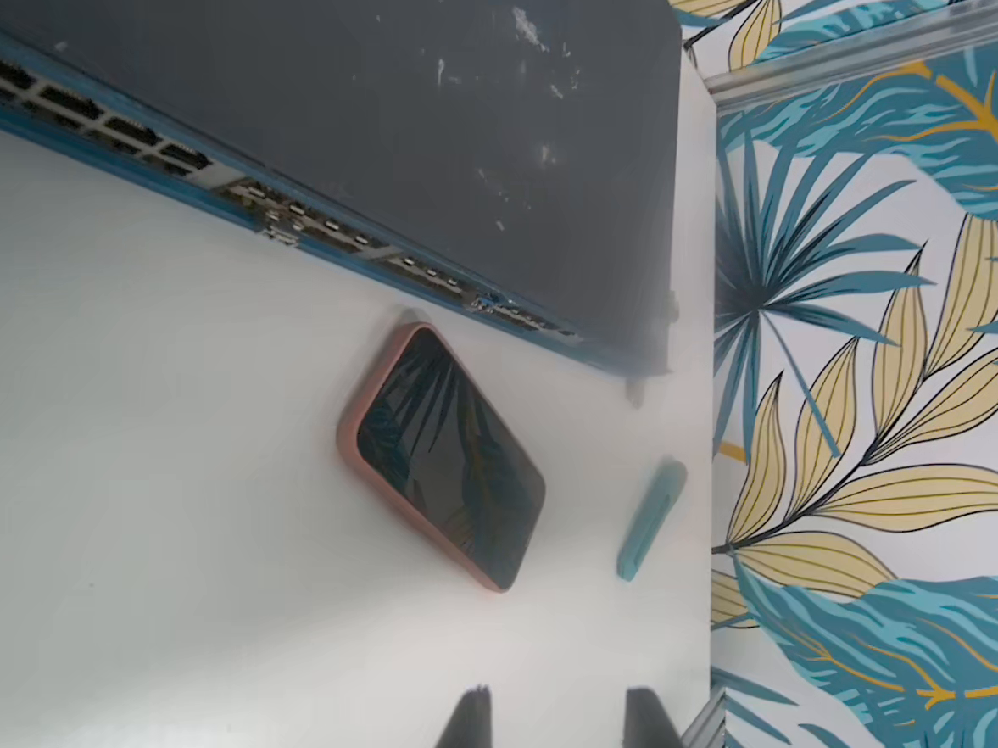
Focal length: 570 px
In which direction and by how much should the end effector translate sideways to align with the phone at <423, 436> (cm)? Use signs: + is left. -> +6.3
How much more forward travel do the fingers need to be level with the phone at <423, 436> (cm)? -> 17.1
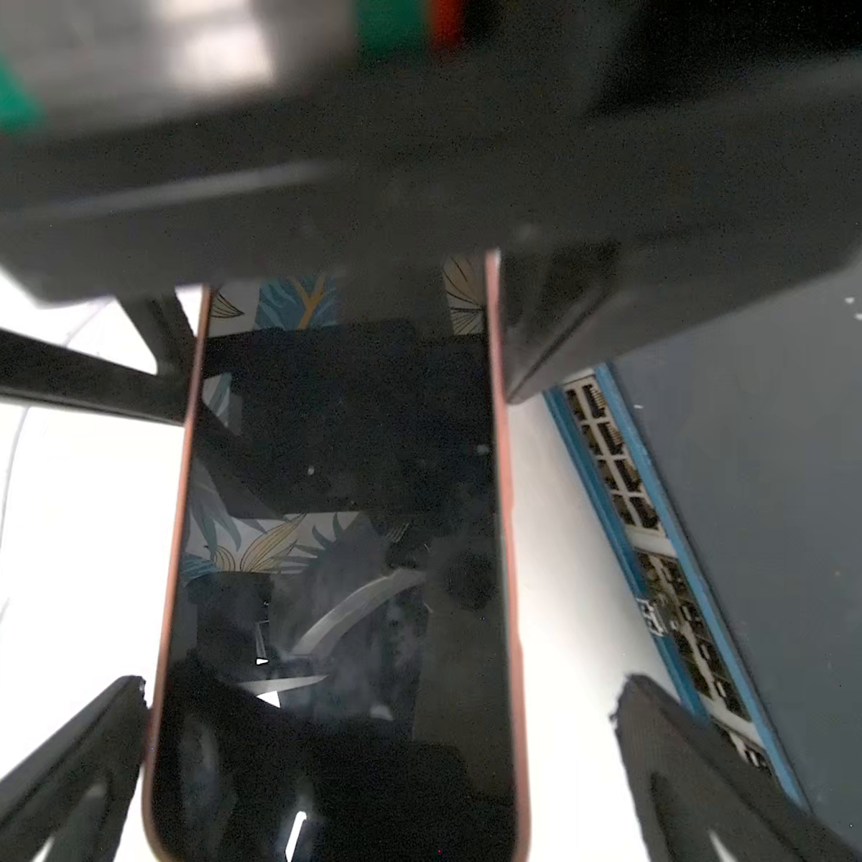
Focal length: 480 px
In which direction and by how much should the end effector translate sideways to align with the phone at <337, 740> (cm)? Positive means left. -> +0.9
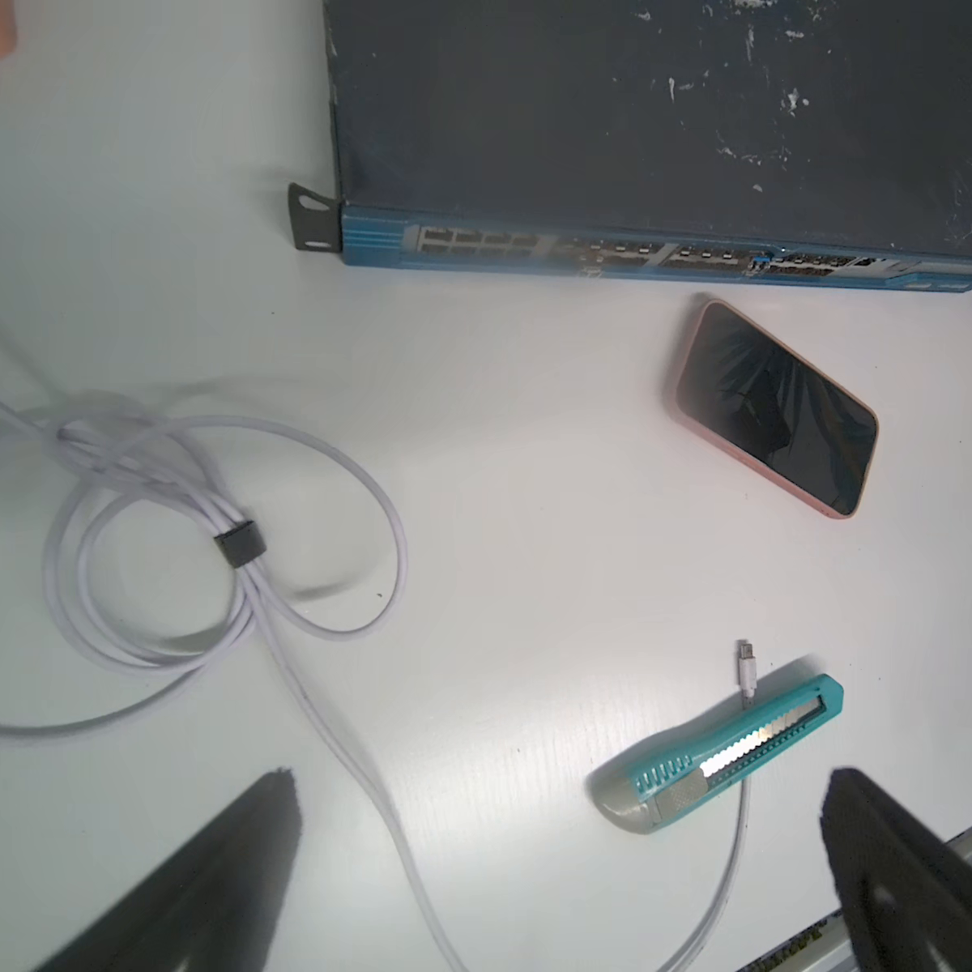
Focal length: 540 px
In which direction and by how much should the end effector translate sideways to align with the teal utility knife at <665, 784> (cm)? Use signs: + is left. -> -5.5
